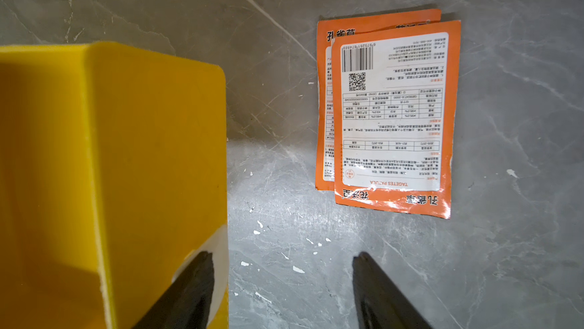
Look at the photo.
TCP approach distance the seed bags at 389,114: 15.1 cm
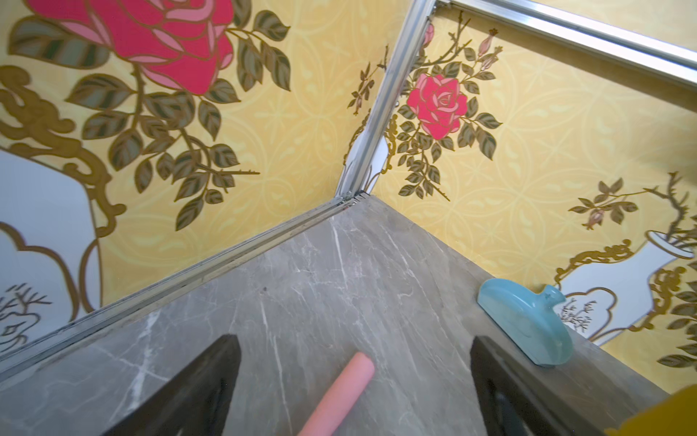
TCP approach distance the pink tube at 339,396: 5.5 cm
